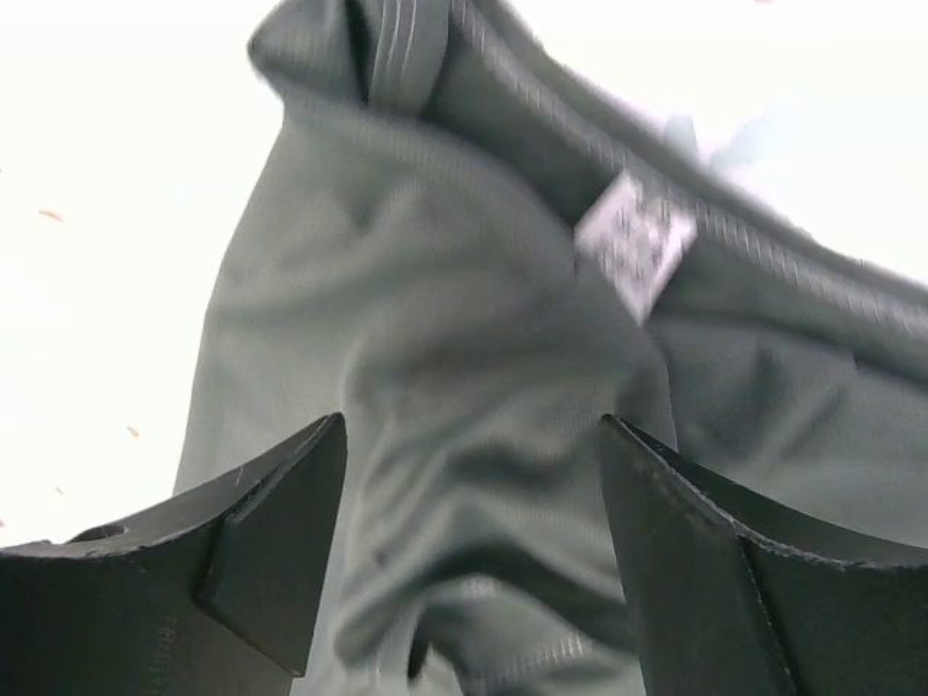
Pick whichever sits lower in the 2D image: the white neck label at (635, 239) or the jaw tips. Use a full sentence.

The jaw tips are lower in the 2D image.

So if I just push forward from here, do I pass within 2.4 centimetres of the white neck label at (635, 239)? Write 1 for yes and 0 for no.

0

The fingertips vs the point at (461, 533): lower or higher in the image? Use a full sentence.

In the image, the fingertips appear higher than the point at (461, 533).

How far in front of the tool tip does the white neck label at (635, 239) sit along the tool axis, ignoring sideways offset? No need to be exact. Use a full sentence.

Ignoring sideways offset, the white neck label at (635, 239) is ahead of the fingertips along the tool axis by 2 centimetres.

